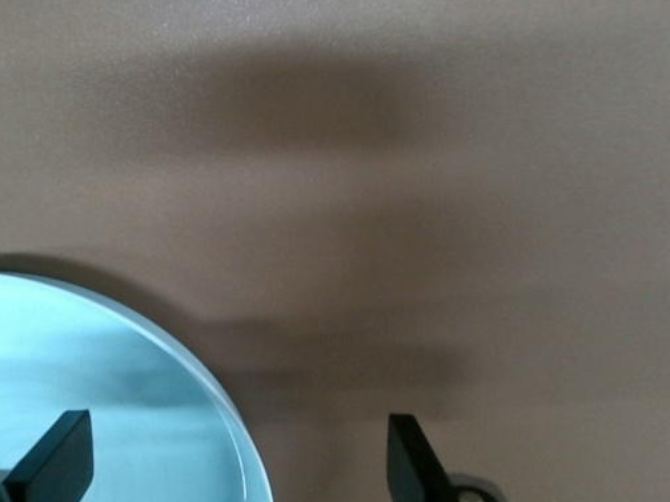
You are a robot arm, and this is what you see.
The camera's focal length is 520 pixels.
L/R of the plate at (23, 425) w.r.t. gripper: Left
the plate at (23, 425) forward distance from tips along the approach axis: 1.0 in
